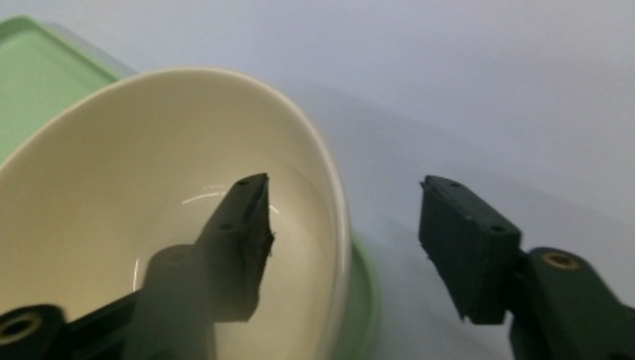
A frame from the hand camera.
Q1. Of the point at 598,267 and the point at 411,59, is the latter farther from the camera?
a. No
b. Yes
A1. b. Yes

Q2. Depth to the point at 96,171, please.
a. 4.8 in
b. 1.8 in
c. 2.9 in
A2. a. 4.8 in

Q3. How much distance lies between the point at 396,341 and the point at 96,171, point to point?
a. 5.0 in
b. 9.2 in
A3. a. 5.0 in

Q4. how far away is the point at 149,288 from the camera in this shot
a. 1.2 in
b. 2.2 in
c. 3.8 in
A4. b. 2.2 in

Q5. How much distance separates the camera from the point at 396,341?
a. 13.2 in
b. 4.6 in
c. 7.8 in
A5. b. 4.6 in

